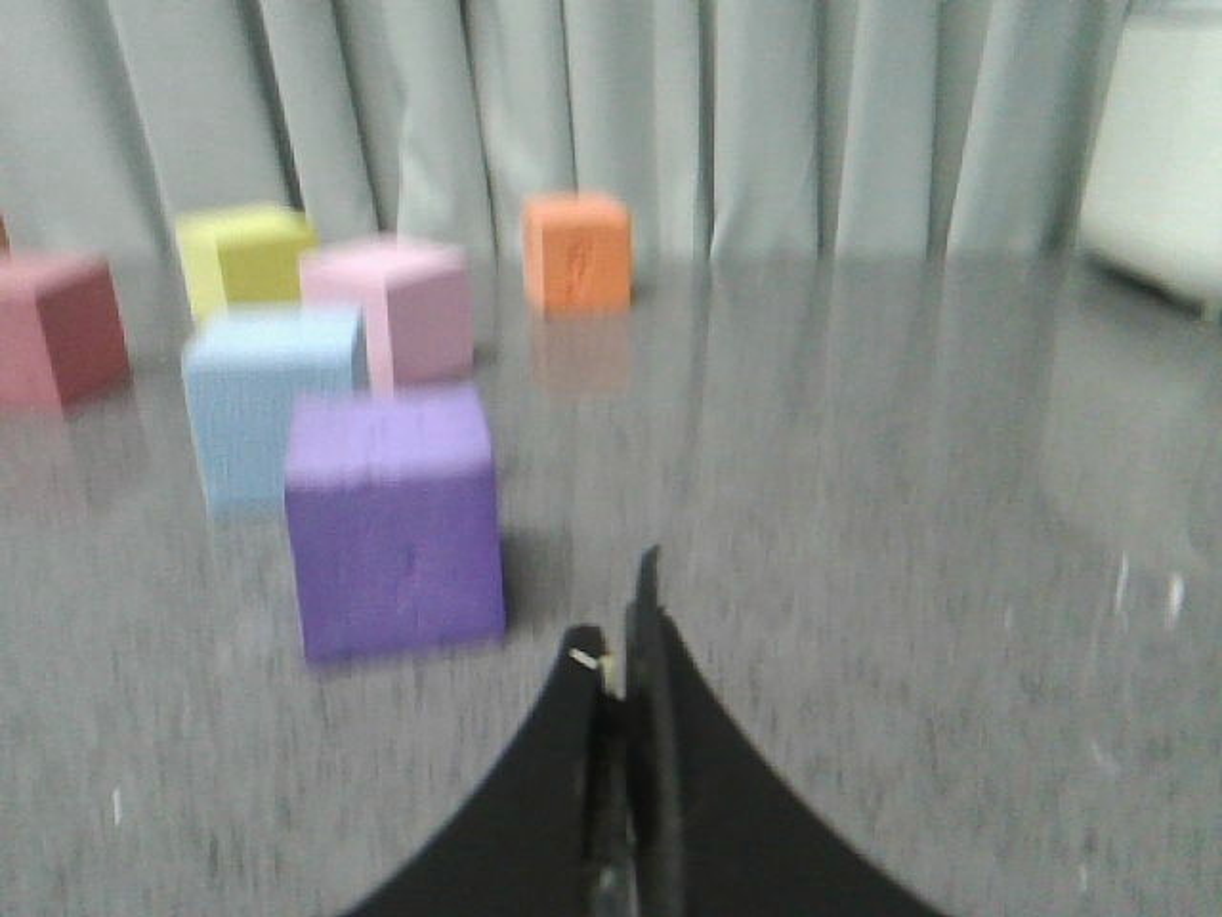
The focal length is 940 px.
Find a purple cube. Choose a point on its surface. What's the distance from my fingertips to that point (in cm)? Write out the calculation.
Where the fingertips would meet: at (629, 694), depth ≈ 11.7 cm
Purple cube: at (388, 476), depth ≈ 26.2 cm
Ahead = object depth - fingertip depth = 26.2 - 11.7 = 14.5 cm
Right of the fingertips ≈ -6.3 cm
Down from the fingertips ≈ -2.1 cm
Total distance = √(ahead² + right² + down²) = √(14.5² + (-6.3)² + (-2.1)²) = 15.9 cm
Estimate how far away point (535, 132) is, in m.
0.721
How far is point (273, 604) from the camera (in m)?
0.309
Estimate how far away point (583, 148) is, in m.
0.726
